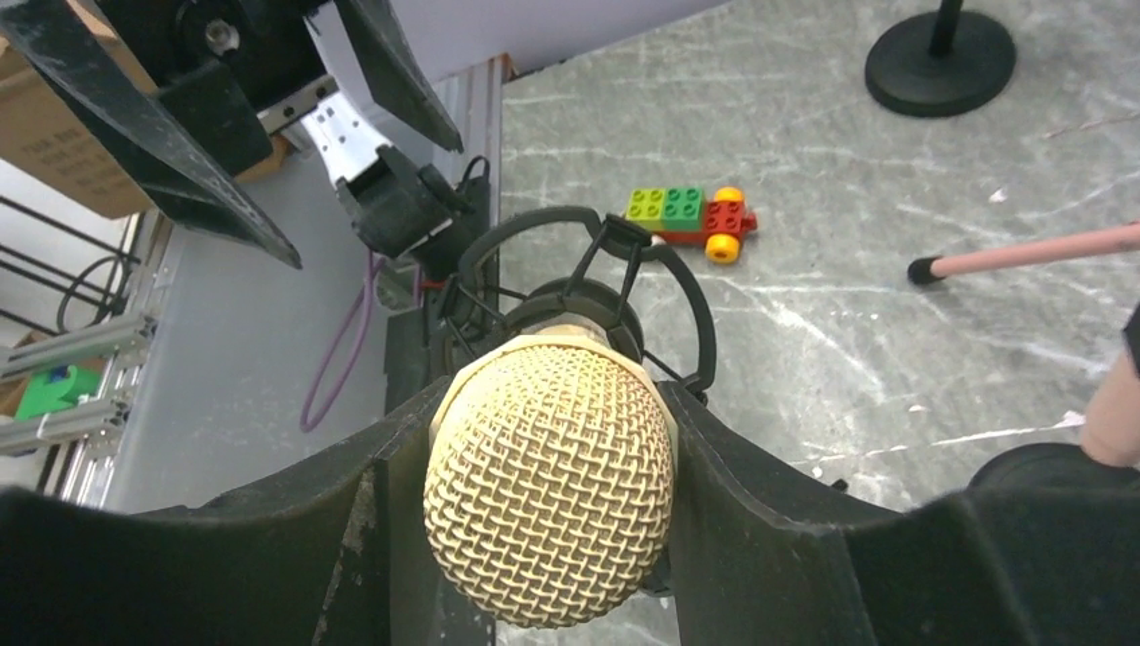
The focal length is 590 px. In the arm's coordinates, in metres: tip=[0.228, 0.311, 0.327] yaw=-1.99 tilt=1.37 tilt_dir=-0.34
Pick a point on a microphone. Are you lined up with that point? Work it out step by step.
Microphone: at (551, 464)
Where the gripper would land if lowered vertically: (558, 393)
Gap right in the picture ≈ 0.009 m
Gap up in the picture ≈ -0.025 m
Picture right, in the arm's axes = (cos(yaw), sin(yaw)) = (cos(-1.99), sin(-1.99)) = (-0.407, -0.913)
Picture up, in the arm's axes = (-sin(yaw), cos(yaw)) = (0.913, -0.407)
Move = gap right × picture right + gap up × picture up = 0.009 × (-0.407, -0.913) + (-0.025) × (0.913, -0.407) = (-0.026, 0.002) m
Target = tip + move = (0.228, 0.311) + (-0.026, 0.002) = (0.202, 0.313) m
Distance to move = √((-0.026)² + 0.002²) = 0.026 m
Lined up (within 0.02 m)? 0.026 ≥ 0.02, so no
